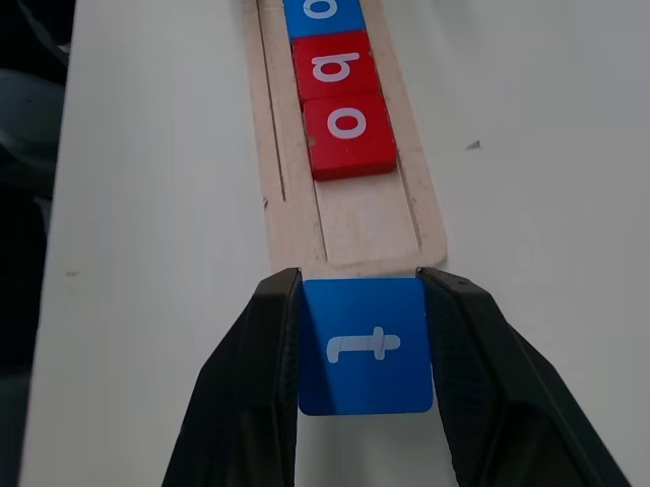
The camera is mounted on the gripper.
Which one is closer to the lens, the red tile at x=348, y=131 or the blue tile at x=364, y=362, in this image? the blue tile
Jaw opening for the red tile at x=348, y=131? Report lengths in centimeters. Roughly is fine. ~3 cm
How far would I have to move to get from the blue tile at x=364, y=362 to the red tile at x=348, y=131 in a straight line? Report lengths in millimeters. ~88 mm
